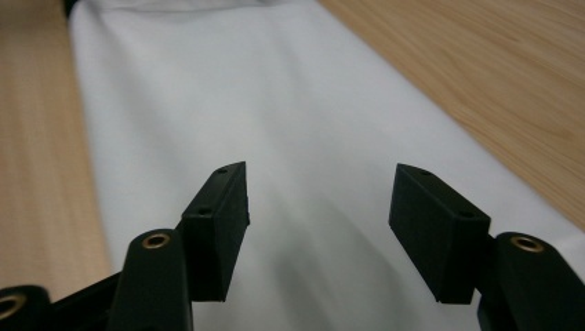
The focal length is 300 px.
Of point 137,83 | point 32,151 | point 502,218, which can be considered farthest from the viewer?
point 137,83

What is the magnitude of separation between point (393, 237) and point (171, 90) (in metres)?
0.162

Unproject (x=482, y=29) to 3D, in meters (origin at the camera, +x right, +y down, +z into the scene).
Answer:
(0.153, -0.109, 0.239)

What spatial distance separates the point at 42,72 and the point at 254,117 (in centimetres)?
15.9

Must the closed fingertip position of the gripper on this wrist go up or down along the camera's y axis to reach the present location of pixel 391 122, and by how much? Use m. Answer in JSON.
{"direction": "up", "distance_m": 0.033}

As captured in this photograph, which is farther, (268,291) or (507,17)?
(507,17)

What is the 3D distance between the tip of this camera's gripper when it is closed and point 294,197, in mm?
39

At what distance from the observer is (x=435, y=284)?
2.97 inches

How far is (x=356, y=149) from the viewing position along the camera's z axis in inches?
6.63

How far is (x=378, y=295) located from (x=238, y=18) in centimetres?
22.3

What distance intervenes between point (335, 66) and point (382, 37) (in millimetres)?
53

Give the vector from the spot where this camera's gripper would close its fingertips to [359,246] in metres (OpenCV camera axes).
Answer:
(0.022, 0.030, 0.023)

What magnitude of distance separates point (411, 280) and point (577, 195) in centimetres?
10.7

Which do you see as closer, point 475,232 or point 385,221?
point 475,232

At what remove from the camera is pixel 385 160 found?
0.542 feet

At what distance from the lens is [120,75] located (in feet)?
0.676

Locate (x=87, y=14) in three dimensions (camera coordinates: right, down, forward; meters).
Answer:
(-0.171, -0.126, 0.249)

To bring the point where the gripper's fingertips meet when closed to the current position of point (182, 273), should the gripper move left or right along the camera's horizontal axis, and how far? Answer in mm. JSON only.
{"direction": "left", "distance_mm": 29}

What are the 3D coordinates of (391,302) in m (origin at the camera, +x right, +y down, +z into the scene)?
(0.041, 0.056, 0.122)

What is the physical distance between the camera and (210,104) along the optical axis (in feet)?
0.625

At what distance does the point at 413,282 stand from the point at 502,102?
140mm

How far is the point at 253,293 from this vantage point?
12.8 cm

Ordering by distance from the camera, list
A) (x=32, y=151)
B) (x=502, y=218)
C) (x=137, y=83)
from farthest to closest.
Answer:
1. (x=137, y=83)
2. (x=32, y=151)
3. (x=502, y=218)

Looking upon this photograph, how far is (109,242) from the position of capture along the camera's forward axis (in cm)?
14.1

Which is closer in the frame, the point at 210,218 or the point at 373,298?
the point at 210,218

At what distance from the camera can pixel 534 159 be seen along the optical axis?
16.8 centimetres

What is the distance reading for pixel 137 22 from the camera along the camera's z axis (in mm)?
242
